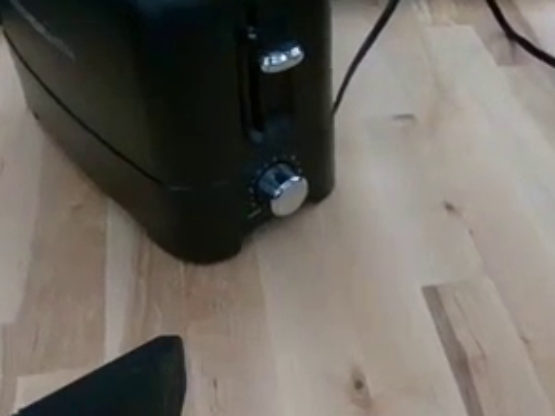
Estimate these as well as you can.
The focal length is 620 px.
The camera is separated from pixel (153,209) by 0.35 m.
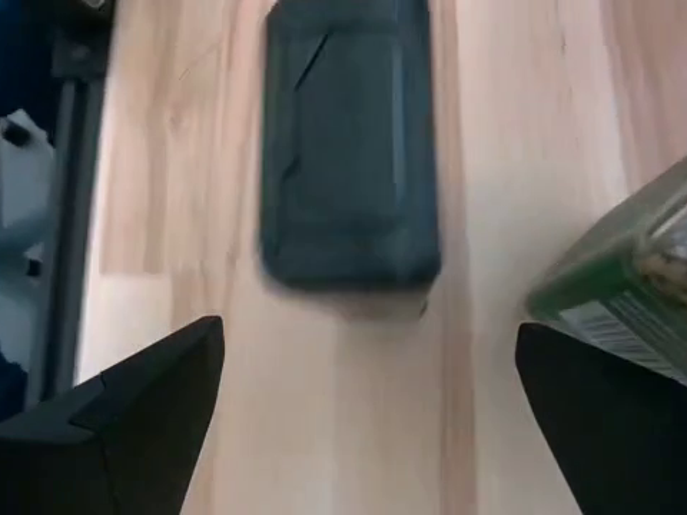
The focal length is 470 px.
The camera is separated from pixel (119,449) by 0.06 m.
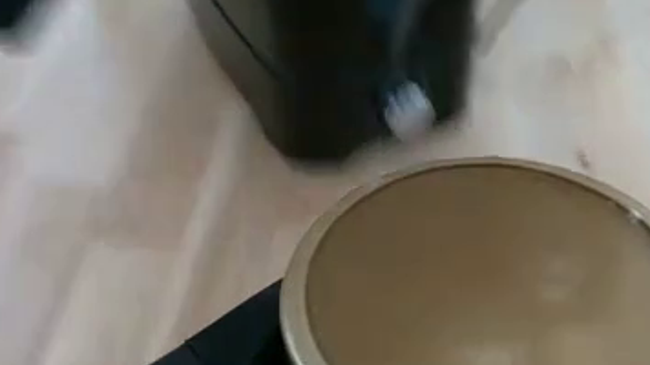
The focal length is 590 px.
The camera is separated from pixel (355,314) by 0.08 m.
